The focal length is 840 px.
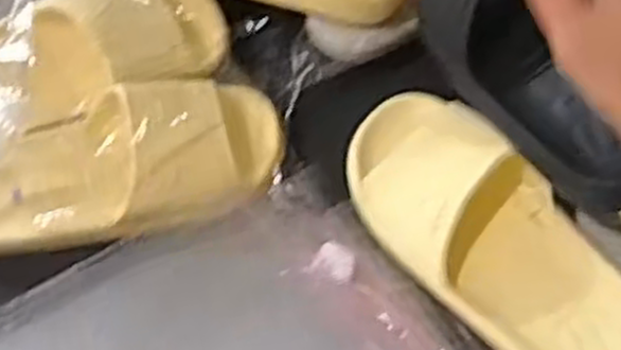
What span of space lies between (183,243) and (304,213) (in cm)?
8.5

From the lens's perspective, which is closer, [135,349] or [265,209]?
[135,349]

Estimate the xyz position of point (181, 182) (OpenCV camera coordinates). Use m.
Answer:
(-0.087, 0.005, 0.569)

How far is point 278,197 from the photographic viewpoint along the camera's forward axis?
60.5 cm

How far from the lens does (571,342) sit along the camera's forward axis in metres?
0.519

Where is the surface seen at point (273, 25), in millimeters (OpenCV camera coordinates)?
(-31, -126, 714)

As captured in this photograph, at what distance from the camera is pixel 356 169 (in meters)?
0.614

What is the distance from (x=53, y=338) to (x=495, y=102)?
310 mm

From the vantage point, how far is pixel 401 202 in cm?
55.9

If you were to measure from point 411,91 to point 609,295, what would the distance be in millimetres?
207

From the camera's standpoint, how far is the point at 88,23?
0.602 metres

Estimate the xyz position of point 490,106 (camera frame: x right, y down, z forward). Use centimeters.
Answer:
(11.6, -4.4, 54.6)

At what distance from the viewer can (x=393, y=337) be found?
0.525 metres

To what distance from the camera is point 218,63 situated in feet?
2.133

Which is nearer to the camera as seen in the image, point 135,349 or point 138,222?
point 135,349

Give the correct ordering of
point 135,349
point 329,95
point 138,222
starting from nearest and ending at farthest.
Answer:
1. point 135,349
2. point 138,222
3. point 329,95

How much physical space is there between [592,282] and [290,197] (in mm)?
211

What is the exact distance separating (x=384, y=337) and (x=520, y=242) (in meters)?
0.115

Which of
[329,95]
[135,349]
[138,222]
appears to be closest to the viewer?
[135,349]

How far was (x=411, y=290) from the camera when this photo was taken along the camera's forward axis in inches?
21.84

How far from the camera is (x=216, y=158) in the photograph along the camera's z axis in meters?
0.580

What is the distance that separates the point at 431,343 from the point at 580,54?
23.8 cm
